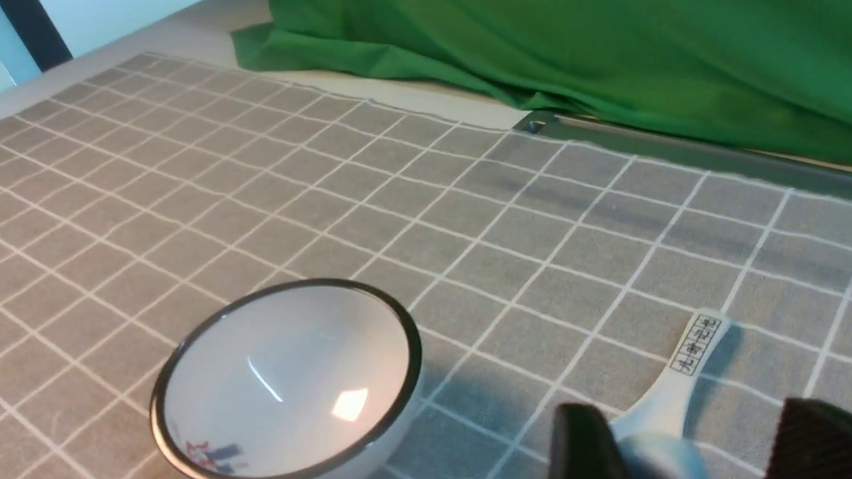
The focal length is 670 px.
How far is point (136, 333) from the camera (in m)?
0.392
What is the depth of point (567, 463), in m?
0.093
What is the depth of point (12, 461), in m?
0.332
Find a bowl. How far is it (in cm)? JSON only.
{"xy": [289, 386], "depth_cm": 31.0}
